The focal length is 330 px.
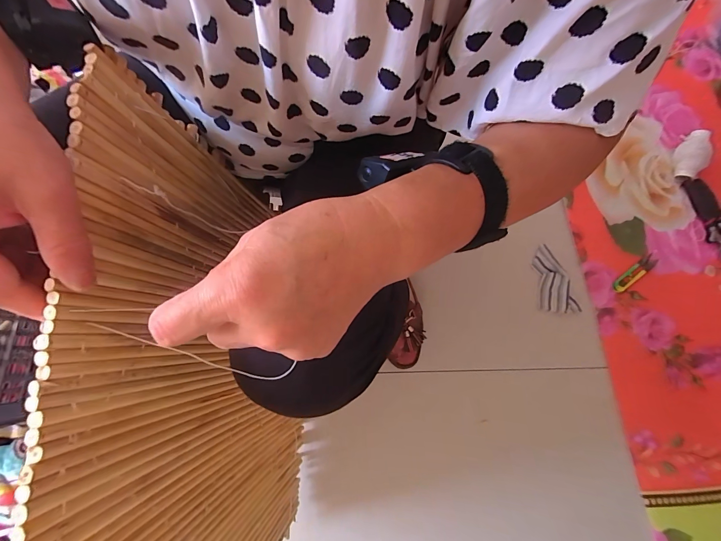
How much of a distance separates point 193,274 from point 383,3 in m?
0.25

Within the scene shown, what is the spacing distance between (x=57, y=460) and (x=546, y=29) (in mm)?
353

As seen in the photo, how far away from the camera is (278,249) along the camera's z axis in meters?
0.15

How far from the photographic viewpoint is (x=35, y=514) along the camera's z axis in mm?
155

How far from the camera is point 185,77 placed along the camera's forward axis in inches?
10.73

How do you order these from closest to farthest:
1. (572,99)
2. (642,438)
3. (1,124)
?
(1,124)
(572,99)
(642,438)

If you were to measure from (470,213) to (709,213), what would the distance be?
77.9 centimetres

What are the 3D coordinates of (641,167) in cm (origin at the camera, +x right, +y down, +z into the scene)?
(61.8, -22.6, 71.8)

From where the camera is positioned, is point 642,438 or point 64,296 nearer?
point 64,296

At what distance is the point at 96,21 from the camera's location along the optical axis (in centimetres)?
22.1

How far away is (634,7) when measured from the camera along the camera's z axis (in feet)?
0.55

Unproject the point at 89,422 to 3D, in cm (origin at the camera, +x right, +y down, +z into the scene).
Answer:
(-15.6, 8.8, 18.8)

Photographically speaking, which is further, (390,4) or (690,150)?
(690,150)

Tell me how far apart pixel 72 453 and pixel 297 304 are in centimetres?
15.5

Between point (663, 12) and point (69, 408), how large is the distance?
377mm

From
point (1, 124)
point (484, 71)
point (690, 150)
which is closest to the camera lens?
point (1, 124)

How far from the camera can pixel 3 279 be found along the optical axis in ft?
0.54

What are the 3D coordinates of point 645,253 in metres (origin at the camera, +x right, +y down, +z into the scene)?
(0.577, -0.035, 0.659)

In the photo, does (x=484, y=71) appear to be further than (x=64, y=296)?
Yes

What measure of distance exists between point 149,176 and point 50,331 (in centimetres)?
13.2

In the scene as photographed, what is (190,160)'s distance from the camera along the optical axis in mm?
306

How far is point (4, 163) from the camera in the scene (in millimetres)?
155

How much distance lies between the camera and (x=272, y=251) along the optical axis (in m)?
0.15
